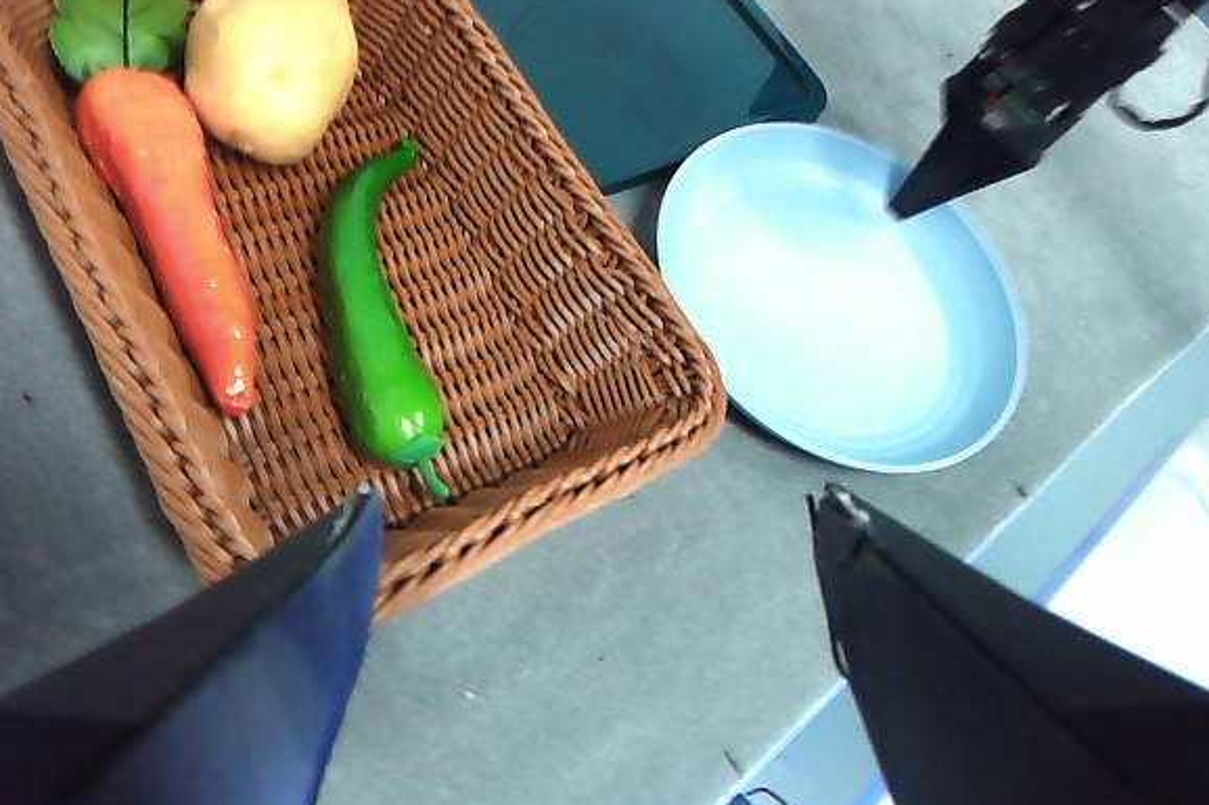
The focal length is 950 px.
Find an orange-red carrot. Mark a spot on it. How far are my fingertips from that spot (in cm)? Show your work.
Where the fingertips would meet: at (608, 555), depth ~ 12.3 cm
Orange-red carrot: at (168, 224), depth ~ 32.6 cm
Forward = object depth - fingertip depth = 32.6 - 12.3 = 20.3 cm
Right of the fingertips ~ -14.9 cm
Down from the fingertips ~ -6.5 cm
Straight-line distance = sqrt(forward**2 + right**2 + down**2) = sqrt(20.3**2 + (-14.9)**2 + (-6.5)**2) = 26.0 cm
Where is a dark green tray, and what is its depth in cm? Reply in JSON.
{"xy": [630, 42], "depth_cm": 54.1}
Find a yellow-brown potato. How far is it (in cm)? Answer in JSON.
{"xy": [272, 59], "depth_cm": 35.2}
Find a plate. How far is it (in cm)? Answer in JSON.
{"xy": [839, 308], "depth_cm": 49.1}
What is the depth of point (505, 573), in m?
0.35
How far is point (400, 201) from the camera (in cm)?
41.0
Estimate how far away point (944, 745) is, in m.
0.09
